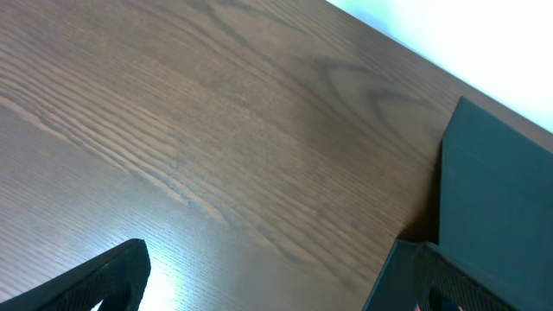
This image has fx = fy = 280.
Question: What's the range from the camera to pixel (493, 72)? Answer in centimetres.
Answer: The scene depth at pixel (493, 72) is 40.9 cm.

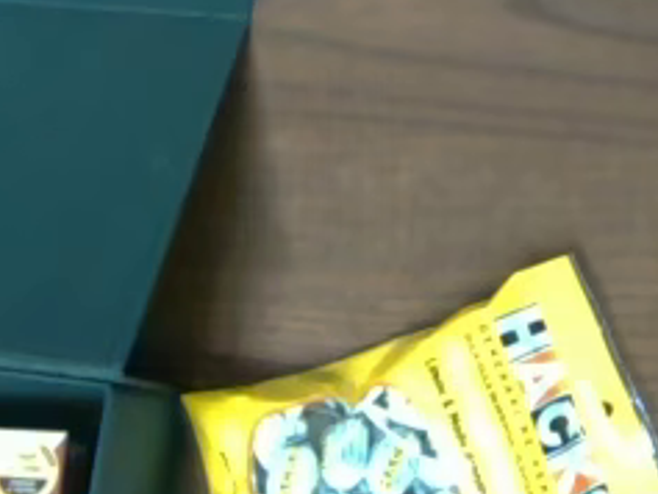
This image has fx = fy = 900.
Question: What's the range from the camera to pixel (534, 84)? Answer in centimetres.
Answer: The scene depth at pixel (534, 84) is 38.5 cm.

